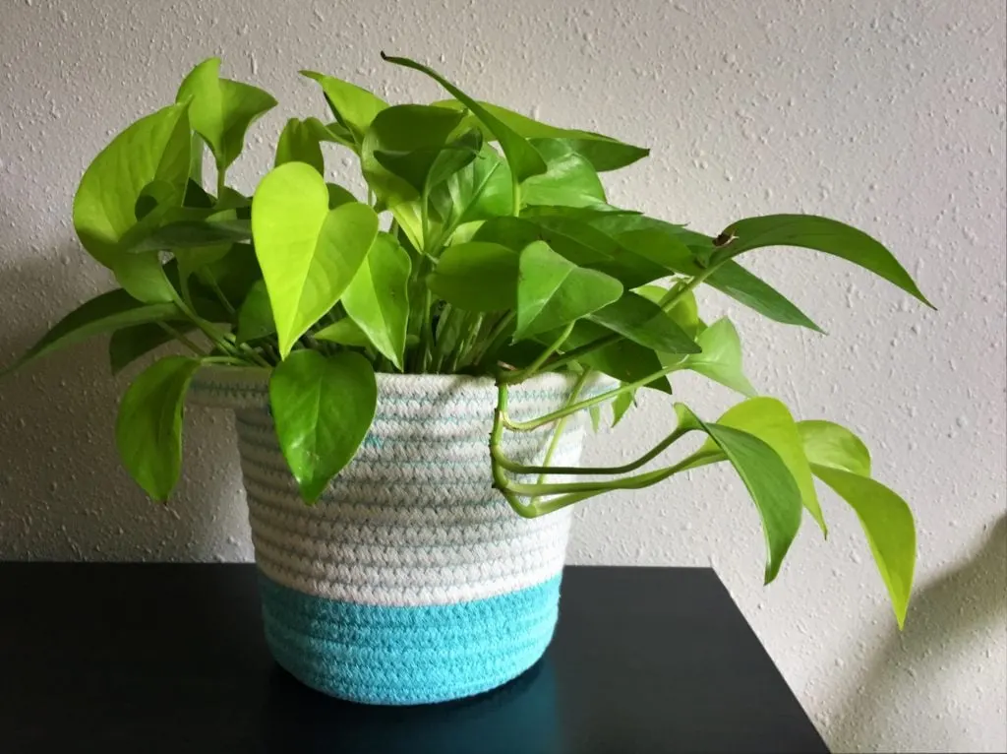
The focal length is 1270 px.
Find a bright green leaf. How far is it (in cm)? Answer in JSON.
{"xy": [818, 241], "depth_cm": 52.8}
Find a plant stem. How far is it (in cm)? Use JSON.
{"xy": [617, 337], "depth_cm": 54.7}
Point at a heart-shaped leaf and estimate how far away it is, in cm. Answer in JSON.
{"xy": [570, 136], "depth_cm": 59.9}
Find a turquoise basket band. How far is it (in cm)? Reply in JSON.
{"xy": [408, 643], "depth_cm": 58.1}
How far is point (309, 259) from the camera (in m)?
0.466
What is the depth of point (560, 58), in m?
0.786
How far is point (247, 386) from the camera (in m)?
0.555
